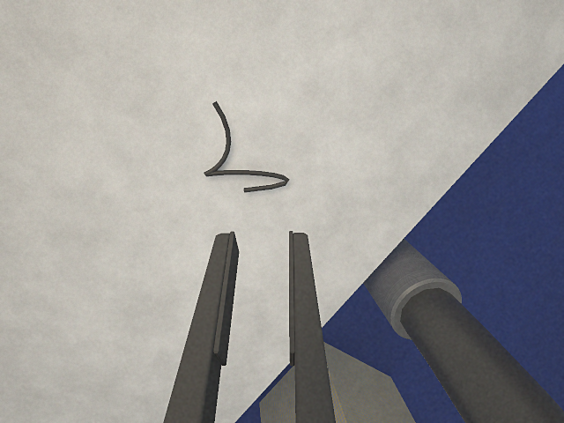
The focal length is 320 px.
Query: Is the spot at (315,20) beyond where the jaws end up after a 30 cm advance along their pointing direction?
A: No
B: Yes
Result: A
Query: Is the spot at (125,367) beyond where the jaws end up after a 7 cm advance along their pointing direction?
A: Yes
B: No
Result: B
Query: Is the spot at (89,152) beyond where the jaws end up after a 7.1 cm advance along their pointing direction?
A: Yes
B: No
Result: A
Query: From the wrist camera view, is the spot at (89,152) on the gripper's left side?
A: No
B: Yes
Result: B
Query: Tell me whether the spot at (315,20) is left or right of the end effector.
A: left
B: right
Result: B
